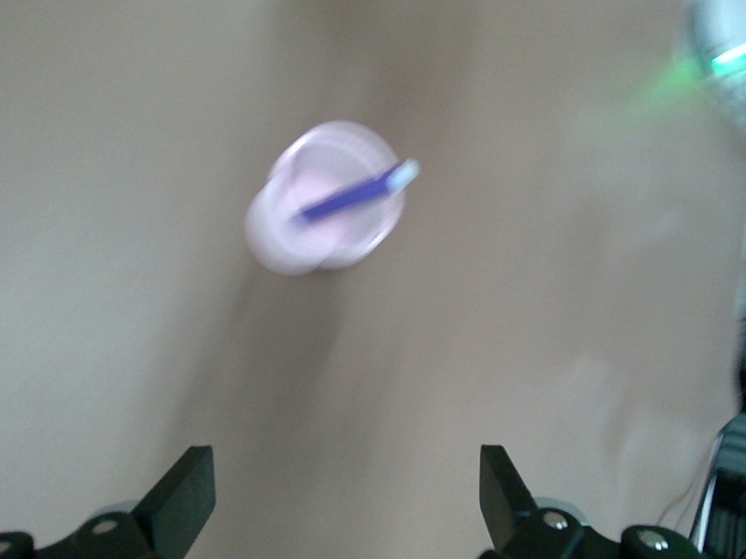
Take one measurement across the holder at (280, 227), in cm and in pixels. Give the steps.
True size ≈ 10.3 cm
Edges: (278, 158), (371, 250)
Size in pixels = √((371 - 278)² + (250 - 158)²) = 131 px
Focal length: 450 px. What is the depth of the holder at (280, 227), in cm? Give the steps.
Distance = focal length · true size / size in pixels = 450 · 10.3 / 131 = 35.4 cm
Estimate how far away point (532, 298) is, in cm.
51.3
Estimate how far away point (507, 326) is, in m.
0.495
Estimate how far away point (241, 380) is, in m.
0.371
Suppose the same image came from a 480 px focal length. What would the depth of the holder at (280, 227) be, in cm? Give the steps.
Distance = focal length · true size / size in pixels = 480 · 10.3 / 131 = 37.7 cm
